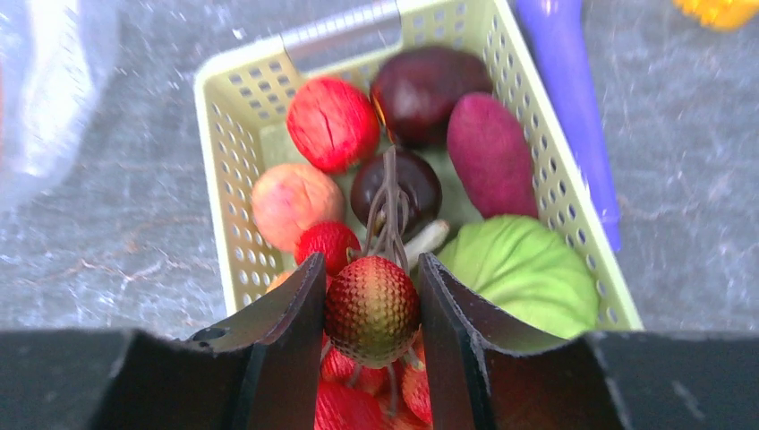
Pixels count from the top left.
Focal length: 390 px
After flipping this image so left swaps with right, is the basket at (249, 80) on the right or left? Answer in JSON.
=> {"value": "right"}
Measuring each object's horizontal distance from the right edge of the image, which is closer, the purple sweet potato or the red fruit at (333, 123)? Answer in JSON.
=> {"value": "the purple sweet potato"}
Suppose the red fruit at (333, 123) is centered in the frame; which way should the camera turn to center the purple sweet potato instead, left or right? Answer in JSON.
=> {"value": "right"}
